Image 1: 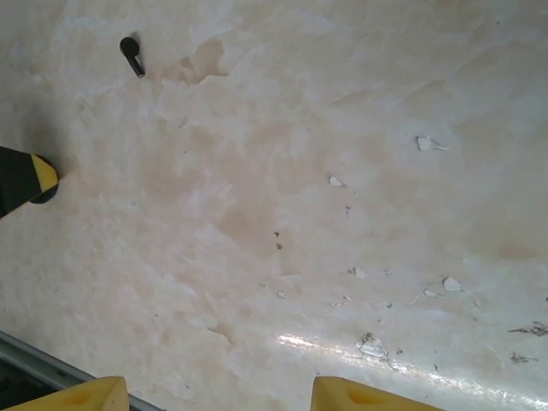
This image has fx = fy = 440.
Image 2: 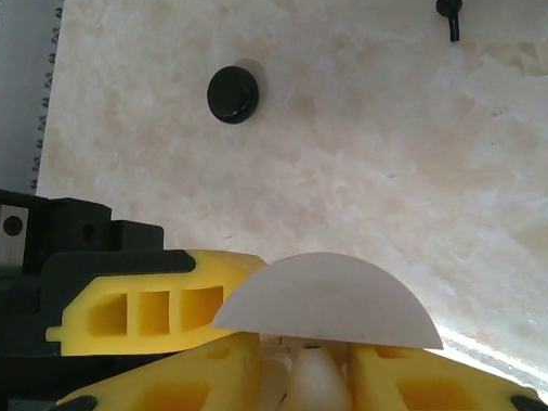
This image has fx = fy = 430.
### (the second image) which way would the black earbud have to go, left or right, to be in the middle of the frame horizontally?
Left.

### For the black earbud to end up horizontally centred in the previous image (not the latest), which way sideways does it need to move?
Right.

